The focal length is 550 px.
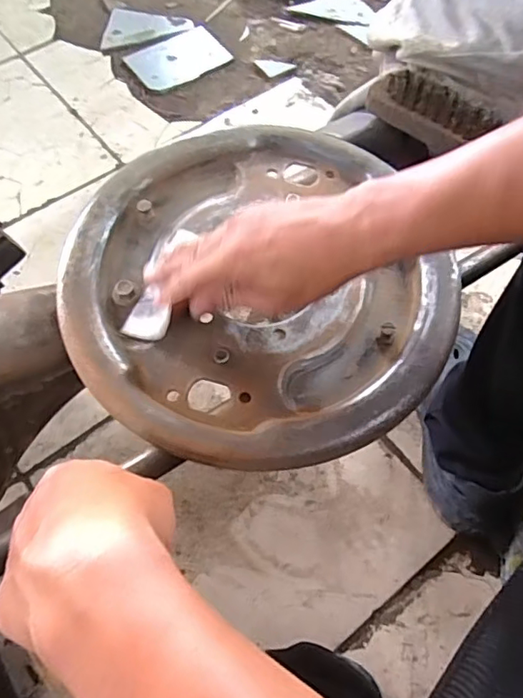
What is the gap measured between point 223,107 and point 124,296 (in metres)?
0.76

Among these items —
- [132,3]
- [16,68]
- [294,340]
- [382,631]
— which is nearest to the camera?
[294,340]

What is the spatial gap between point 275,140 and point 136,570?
390 mm

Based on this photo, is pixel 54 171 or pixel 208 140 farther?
pixel 54 171

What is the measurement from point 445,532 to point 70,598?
595mm

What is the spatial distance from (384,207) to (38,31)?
1.07 metres

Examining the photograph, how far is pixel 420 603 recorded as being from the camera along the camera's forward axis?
0.65 metres

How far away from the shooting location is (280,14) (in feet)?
3.82

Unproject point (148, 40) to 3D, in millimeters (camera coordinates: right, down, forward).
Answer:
(-228, -623, 1121)

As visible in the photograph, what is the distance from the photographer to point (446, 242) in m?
0.33

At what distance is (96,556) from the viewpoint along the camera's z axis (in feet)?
0.65

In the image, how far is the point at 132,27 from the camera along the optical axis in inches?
43.92

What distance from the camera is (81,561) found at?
0.20 m

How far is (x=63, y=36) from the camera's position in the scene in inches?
43.60

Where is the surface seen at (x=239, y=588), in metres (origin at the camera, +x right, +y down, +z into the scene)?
(-0.026, 0.281, 0.649)

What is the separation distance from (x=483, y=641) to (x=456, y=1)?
53.6cm

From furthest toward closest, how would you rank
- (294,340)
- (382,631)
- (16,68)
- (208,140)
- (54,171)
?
(16,68) → (54,171) → (382,631) → (208,140) → (294,340)

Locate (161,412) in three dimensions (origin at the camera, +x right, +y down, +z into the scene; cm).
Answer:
(-6.7, 4.3, 37.5)

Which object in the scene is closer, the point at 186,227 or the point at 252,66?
the point at 186,227

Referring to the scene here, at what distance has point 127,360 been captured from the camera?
39.2 cm

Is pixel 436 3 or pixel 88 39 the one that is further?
pixel 88 39

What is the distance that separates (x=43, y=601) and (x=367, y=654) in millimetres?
528

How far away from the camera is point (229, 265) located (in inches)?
13.70
